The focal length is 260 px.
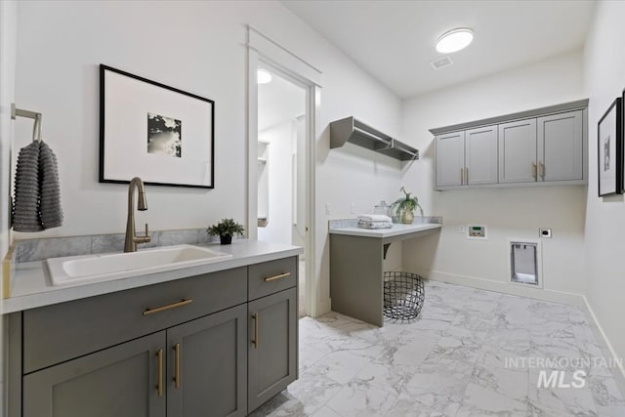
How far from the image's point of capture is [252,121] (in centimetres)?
199

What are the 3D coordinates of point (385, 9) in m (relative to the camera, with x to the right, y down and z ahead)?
(0.64, -1.75, 2.32)

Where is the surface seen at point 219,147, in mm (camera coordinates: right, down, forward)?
(-641, -416, 1815)

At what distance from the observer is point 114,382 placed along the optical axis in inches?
35.3

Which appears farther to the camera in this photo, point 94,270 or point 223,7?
point 223,7

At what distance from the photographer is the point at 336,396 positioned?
5.01 feet

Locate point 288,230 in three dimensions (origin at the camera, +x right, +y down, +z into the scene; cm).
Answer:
(-47, 45, 524)

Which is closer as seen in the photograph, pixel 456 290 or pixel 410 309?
pixel 410 309

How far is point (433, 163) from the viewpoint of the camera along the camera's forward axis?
384 centimetres

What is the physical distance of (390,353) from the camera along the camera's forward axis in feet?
6.48

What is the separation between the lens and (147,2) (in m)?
1.49

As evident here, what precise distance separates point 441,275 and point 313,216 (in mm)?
2387

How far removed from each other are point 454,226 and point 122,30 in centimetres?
398

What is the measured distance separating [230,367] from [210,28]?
204 centimetres

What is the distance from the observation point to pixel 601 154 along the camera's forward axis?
2.07 m

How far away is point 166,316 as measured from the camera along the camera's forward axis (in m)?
1.01

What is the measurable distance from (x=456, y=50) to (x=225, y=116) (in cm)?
258

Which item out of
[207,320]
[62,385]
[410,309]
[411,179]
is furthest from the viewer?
[411,179]

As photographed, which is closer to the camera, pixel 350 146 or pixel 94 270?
pixel 94 270

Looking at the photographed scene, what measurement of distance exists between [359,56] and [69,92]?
275 centimetres

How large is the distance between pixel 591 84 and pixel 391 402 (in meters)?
3.29

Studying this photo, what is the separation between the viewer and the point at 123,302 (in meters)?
0.91

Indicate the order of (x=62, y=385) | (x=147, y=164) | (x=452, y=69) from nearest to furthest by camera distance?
(x=62, y=385) < (x=147, y=164) < (x=452, y=69)
